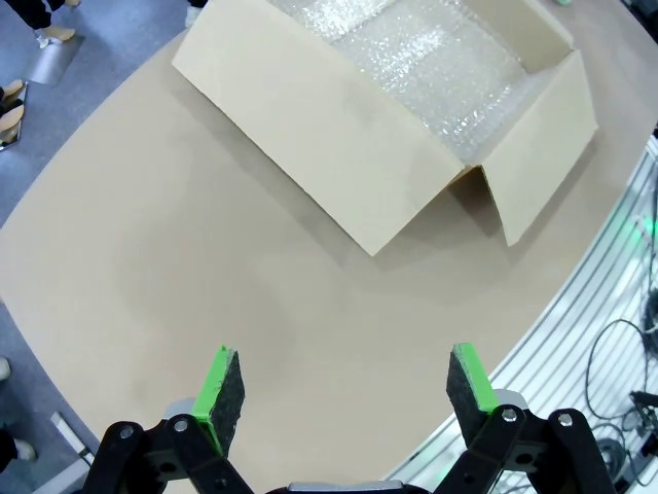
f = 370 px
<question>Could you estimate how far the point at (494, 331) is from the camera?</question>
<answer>40.4 cm, roughly.</answer>
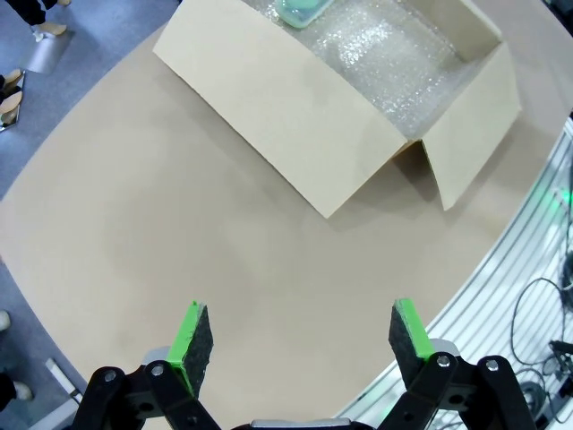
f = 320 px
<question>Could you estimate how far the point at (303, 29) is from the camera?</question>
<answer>42.0 cm, roughly.</answer>
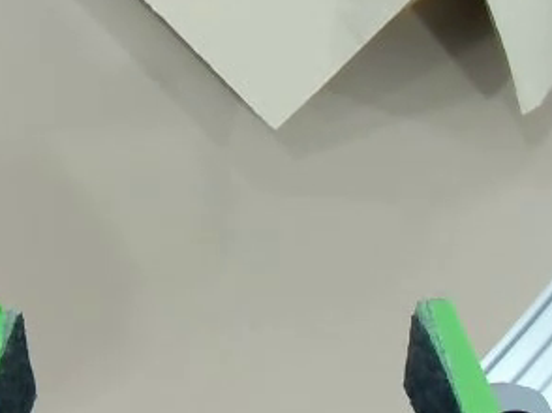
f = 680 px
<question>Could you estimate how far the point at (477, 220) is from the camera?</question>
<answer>42.8 cm, roughly.</answer>
